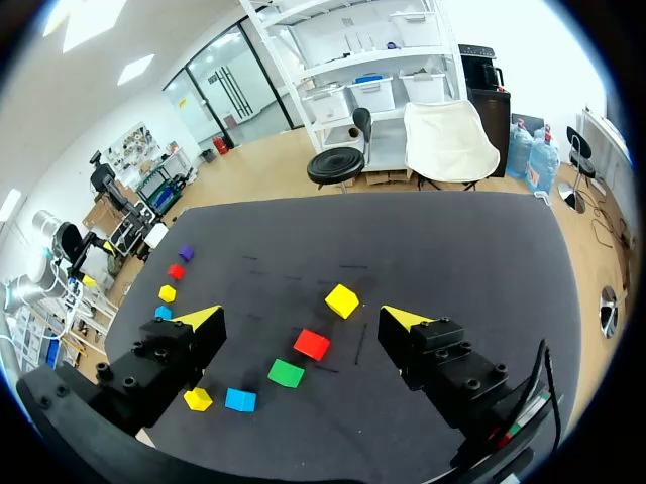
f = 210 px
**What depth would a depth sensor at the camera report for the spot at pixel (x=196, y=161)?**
14.8 feet

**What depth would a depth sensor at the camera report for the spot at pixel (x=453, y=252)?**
0.9 feet

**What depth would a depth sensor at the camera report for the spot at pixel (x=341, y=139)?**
5.0 feet

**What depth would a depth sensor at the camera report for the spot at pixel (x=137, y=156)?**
10.6 feet

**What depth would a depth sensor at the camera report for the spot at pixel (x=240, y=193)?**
8.2 feet

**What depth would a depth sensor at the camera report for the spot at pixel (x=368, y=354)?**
0.7 feet

